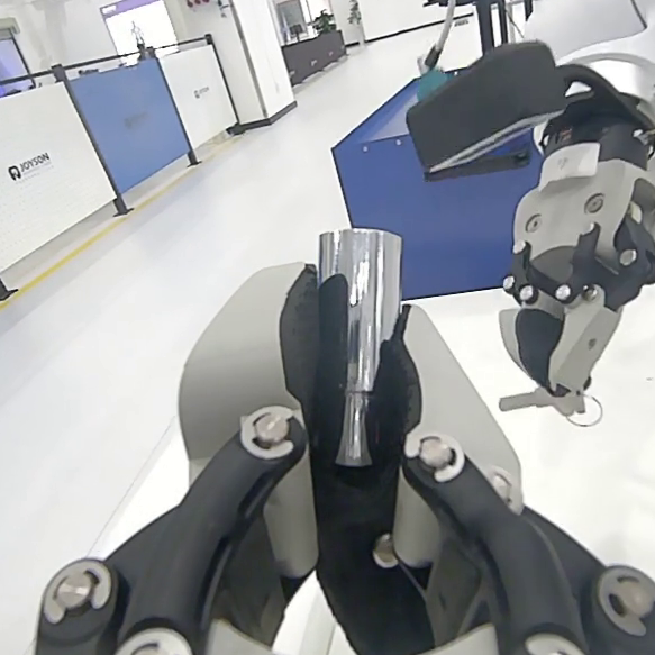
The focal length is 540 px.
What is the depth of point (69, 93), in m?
4.114
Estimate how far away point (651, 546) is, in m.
0.373
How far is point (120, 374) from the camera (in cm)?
209.6
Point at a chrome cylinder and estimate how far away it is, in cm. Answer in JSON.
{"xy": [364, 256], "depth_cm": 11.4}
